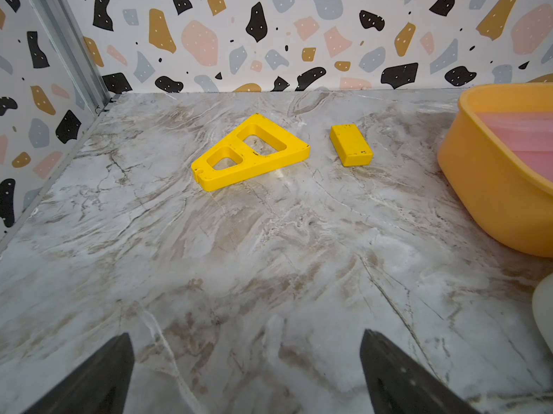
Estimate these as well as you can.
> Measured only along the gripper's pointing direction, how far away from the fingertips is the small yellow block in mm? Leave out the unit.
211
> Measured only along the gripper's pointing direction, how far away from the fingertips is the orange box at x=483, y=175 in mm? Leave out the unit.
123
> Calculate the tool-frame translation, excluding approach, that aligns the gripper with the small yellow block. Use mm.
right 119; up 31
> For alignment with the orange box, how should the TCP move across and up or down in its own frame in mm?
right 193; up 26
